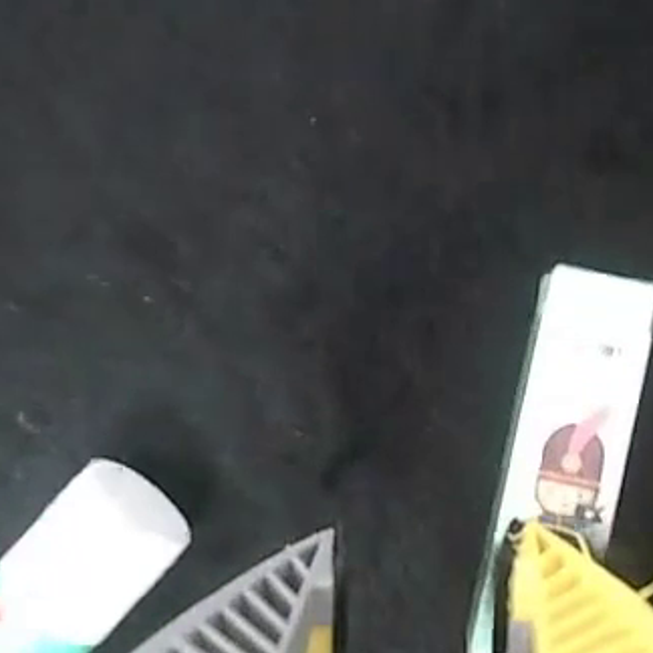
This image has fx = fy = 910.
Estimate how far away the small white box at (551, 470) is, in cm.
13.7
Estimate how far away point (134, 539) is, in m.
0.147
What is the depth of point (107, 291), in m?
0.159
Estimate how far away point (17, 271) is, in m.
0.160
